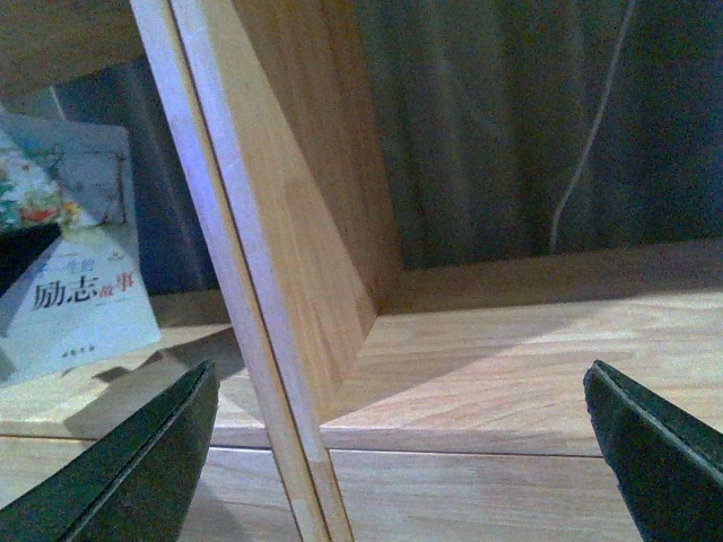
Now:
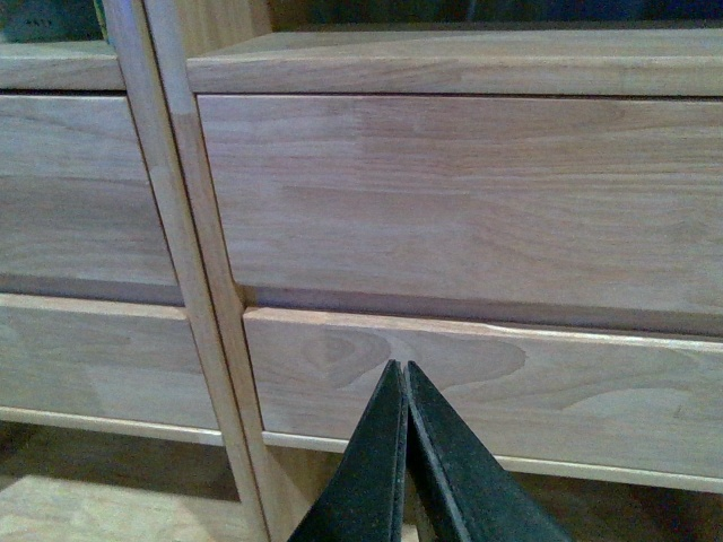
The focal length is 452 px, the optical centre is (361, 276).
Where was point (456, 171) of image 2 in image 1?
[575, 511]
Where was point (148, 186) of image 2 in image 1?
[290, 512]
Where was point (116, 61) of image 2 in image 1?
[265, 430]
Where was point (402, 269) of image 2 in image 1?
out of view
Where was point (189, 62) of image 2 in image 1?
[322, 428]
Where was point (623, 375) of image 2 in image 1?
out of view
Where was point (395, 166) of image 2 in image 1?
[513, 506]
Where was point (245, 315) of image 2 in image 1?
out of view
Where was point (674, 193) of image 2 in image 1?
out of view
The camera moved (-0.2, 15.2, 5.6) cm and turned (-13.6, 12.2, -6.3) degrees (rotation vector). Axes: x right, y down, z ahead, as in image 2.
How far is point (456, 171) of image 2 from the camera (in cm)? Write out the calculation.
Match in image 1: (575, 511)
Lens distortion: small
With the camera's turn undone = (575, 511) rotated by (13.6, -12.2, 6.3) degrees = (436, 391)
Parallax in y = 391 − 171 = 220 px
Pixels from centre = 391 − 276 = 115 px
Depth = (focal length × move down − pixels from centre × move ahead) / parallax = (452 × 15.2 − 115 × 5.6) / 220 = (6870.4 − 644) / 220 = 6226.4 / 220 = 28.3 cm
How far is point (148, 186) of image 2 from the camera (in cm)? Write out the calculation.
Match in image 1: (290, 512)
Lens distortion: small
With the camera's turn undone = (290, 512) rotated by (13.6, -12.2, 6.3) degrees = (178, 384)
Parallax in y = 384 − 186 = 198 px
Pixels from centre = 384 − 276 = 108 px
Depth = (focal length × move down − pixels from centre × move ahead) / parallax = (452 × 15.2 − 108 × 5.6) / 198 = (6870.4 − 604.8) / 198 = 6265.6 / 198 = 31.6 cm
